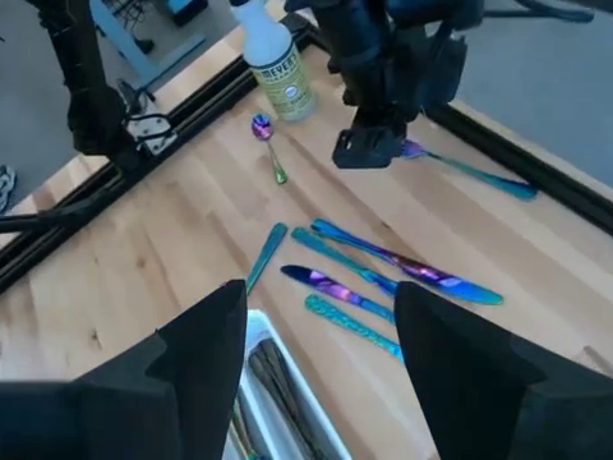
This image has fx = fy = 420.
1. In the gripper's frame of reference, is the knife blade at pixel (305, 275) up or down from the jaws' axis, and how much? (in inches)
down by 6.8
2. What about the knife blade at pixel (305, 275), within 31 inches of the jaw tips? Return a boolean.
true
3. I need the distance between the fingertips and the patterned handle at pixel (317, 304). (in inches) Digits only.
14.7
